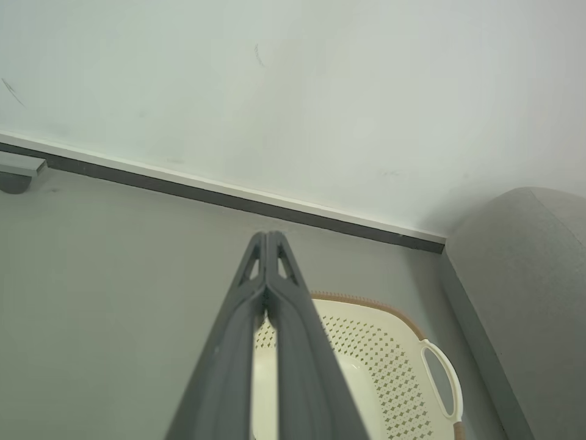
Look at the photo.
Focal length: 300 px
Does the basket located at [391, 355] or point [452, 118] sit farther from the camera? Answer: Point [452, 118] is more distant.
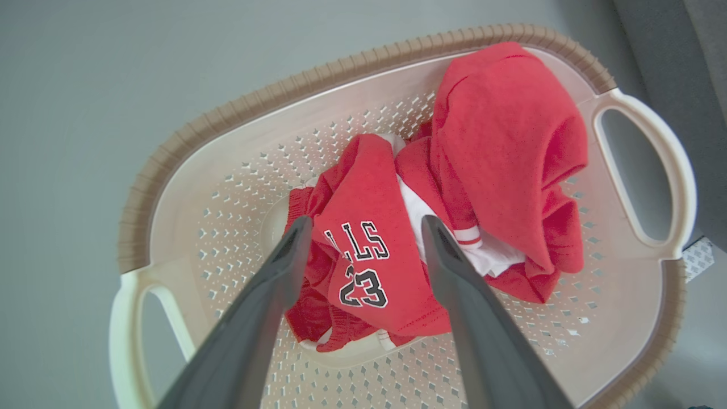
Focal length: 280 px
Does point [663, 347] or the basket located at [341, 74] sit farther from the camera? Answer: Point [663, 347] is more distant.
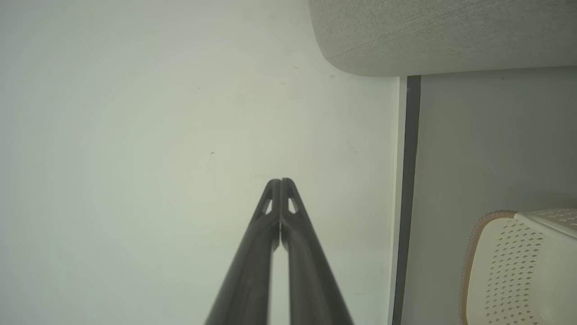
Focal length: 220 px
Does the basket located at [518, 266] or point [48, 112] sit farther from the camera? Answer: Point [48, 112] is more distant.
